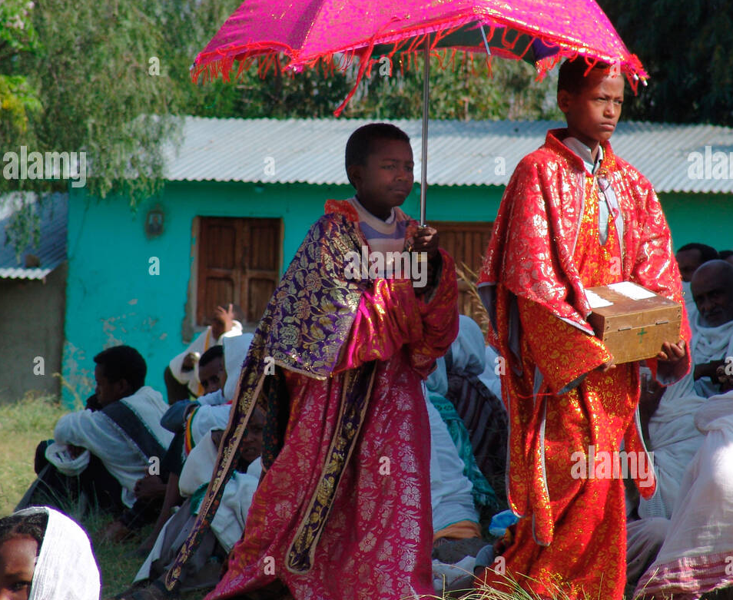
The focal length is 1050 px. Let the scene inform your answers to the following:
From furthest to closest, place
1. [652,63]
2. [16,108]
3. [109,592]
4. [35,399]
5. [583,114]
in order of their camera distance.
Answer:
[652,63]
[35,399]
[16,108]
[109,592]
[583,114]

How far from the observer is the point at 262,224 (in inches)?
571

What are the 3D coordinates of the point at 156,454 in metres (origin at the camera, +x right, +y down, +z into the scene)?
(-1.26, 0.92, 6.28)

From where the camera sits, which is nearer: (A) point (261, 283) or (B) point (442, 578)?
(B) point (442, 578)

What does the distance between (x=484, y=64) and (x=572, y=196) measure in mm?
15482

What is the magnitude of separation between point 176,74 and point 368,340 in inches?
347

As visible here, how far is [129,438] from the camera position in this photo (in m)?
6.29

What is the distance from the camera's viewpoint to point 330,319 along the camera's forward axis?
3984 mm

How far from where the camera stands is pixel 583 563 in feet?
12.7

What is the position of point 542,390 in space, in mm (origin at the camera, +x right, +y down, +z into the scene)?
(646, 332, 3826)

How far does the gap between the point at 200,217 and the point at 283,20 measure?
431 inches

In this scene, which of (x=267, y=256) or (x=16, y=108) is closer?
(x=16, y=108)

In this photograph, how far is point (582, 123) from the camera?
13.0 feet

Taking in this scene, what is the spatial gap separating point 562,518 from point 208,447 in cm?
194

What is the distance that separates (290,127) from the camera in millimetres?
16313

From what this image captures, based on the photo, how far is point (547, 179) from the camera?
12.8 ft

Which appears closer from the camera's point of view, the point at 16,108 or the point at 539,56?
the point at 539,56

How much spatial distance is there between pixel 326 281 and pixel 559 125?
43.4 feet

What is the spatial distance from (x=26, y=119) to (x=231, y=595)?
625 cm

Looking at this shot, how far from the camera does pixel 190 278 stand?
14.6 metres

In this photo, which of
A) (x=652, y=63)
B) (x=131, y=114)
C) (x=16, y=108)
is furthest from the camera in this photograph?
(x=652, y=63)

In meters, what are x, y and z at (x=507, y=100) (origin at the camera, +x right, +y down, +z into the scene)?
(2.88, -4.09, 21.38)

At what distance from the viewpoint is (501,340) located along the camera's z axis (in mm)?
3952
